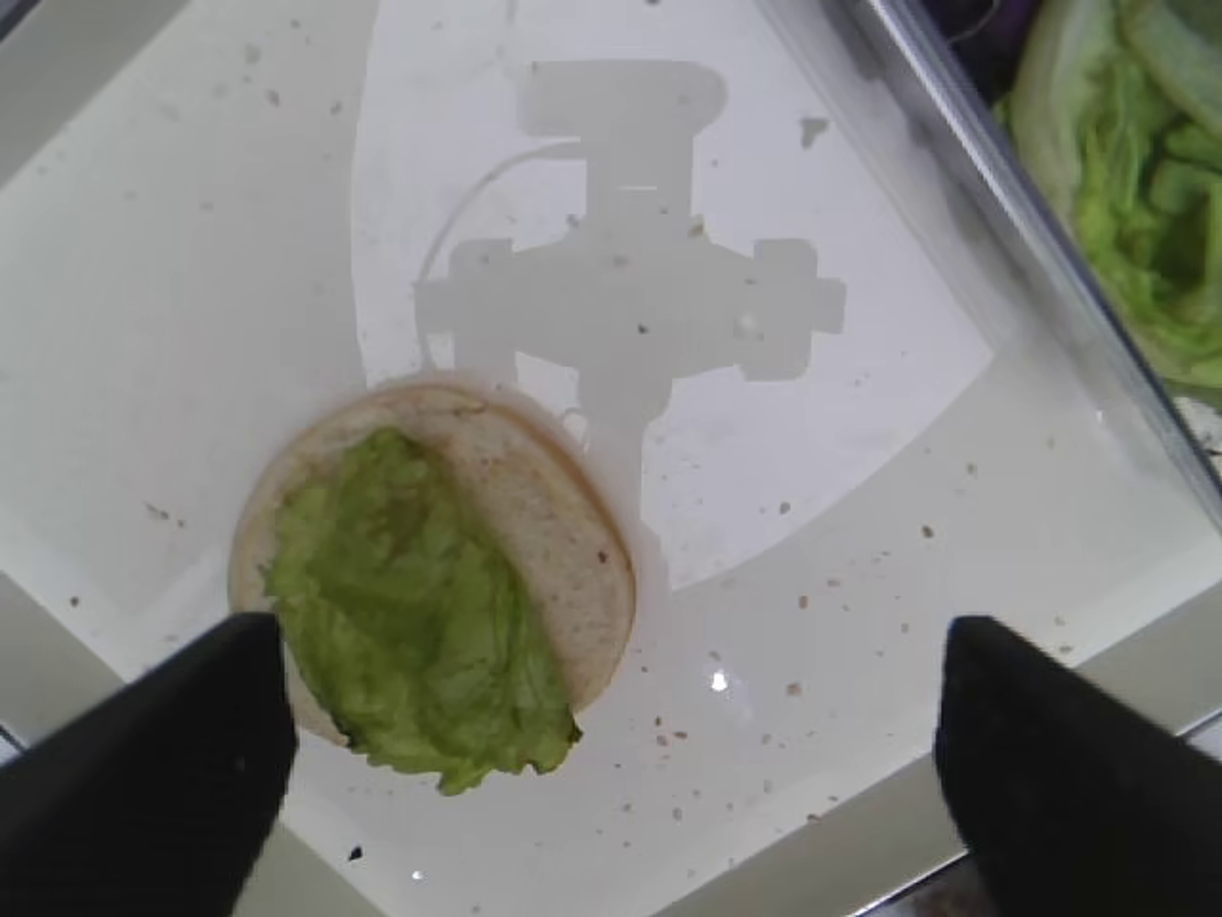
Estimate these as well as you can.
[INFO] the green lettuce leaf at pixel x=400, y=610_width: 5.1 centimeters
